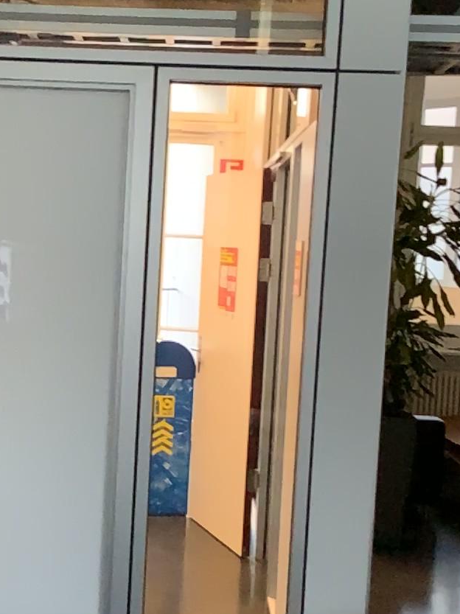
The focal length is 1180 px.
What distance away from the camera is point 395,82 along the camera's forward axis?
3.18 metres

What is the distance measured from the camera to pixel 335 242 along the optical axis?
3.11 meters

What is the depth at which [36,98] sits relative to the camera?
3.17 m

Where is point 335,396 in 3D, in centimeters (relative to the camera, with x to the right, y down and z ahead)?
(27, 24, 313)

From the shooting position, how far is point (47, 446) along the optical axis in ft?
10.6

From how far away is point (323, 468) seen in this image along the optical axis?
3167 millimetres

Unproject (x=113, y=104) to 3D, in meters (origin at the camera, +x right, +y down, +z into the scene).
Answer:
(-0.31, -0.55, 3.17)

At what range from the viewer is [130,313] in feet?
10.3

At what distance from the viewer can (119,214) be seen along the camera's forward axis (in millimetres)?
3169

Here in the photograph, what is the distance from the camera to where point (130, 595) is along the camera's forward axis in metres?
3.22

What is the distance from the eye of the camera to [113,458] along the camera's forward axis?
317 centimetres
